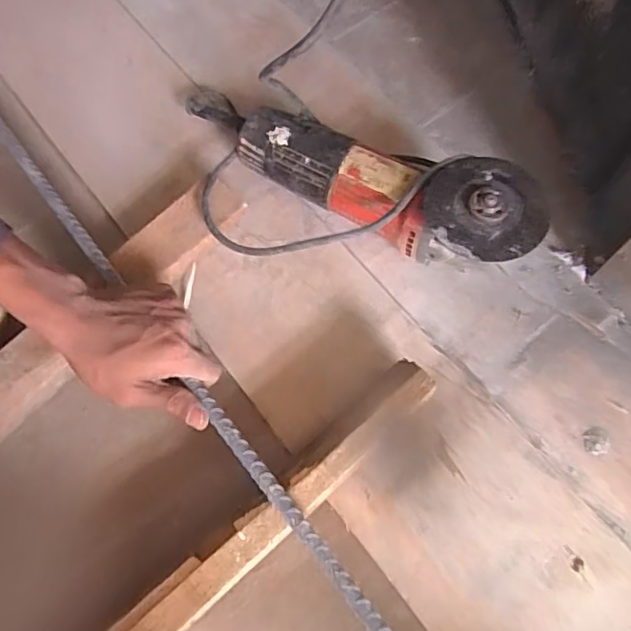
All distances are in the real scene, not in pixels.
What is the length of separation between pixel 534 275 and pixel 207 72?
39.7 centimetres

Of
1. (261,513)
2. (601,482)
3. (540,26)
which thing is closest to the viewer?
(261,513)

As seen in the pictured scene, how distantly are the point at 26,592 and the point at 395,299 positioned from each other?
14.49 inches

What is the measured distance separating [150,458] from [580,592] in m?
0.332

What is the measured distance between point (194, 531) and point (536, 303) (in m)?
0.335

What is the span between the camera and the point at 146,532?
416 mm

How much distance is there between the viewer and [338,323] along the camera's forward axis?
1.522 ft

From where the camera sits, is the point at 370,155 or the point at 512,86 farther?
the point at 512,86

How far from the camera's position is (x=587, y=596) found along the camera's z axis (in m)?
0.382

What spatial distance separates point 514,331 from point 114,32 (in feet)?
1.762

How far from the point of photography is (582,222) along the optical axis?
1.683ft

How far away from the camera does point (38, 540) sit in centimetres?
42.8

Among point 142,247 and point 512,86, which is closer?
point 142,247

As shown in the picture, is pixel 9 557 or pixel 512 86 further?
pixel 512 86

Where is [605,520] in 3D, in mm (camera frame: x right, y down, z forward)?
(214, 151, 403)

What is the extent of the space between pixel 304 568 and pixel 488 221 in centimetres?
29.1

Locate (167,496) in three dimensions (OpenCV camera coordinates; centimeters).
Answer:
(-11.5, 14.0, 42.4)

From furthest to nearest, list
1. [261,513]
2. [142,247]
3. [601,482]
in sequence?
1. [142,247]
2. [601,482]
3. [261,513]

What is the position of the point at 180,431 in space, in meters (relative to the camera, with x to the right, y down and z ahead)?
(-0.108, 0.093, 0.438)

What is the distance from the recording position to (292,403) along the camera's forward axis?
1.446 ft

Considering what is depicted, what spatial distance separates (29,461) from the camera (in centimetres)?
44.7

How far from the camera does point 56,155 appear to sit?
0.552 m

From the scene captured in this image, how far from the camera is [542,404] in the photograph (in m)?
0.439
